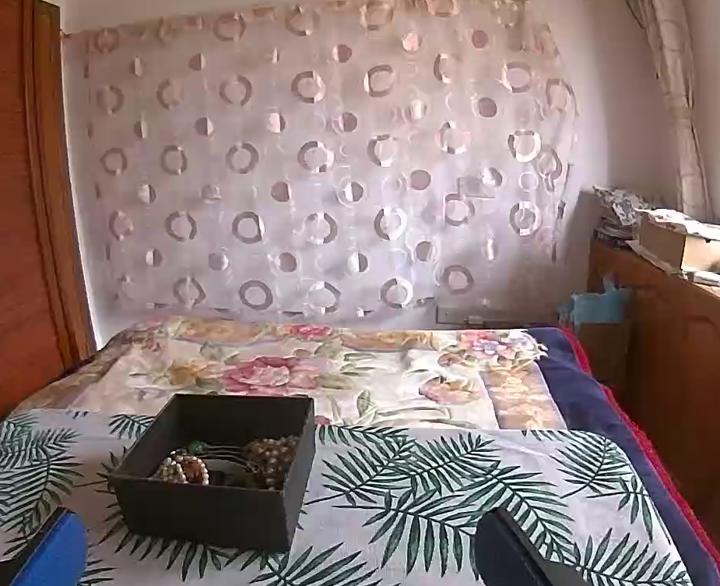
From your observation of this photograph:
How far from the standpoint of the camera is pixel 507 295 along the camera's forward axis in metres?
2.170

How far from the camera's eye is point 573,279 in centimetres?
214.2

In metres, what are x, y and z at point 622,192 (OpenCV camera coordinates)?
(1.225, -0.507, 1.967)

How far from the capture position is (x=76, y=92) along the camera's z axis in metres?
1.961

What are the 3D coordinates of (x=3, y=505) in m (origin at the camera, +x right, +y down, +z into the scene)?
(-0.311, 0.177, 0.304)

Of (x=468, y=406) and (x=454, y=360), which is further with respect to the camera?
(x=454, y=360)

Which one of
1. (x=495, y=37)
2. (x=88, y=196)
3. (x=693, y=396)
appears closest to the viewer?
(x=693, y=396)

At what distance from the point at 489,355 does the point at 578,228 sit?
1140 millimetres

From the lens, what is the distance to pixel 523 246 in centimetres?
211.0

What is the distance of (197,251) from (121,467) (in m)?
2.001

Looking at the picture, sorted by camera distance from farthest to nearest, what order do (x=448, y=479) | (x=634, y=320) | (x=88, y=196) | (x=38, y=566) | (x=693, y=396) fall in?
(x=88, y=196) → (x=634, y=320) → (x=693, y=396) → (x=448, y=479) → (x=38, y=566)

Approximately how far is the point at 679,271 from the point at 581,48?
3.812 feet

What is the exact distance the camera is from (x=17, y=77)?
3.343 feet

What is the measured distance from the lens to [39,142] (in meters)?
1.153

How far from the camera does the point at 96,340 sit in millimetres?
2285

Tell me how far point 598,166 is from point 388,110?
101.4cm

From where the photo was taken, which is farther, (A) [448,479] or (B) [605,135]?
(B) [605,135]

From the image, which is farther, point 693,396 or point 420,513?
point 693,396

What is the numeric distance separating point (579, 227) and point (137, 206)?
6.881 ft

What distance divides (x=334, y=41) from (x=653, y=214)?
1474 millimetres

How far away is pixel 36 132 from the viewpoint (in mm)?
1132

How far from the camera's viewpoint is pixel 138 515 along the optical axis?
0.939ft

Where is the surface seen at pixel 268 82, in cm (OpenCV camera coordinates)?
(-36.6, -95.7, 198.3)
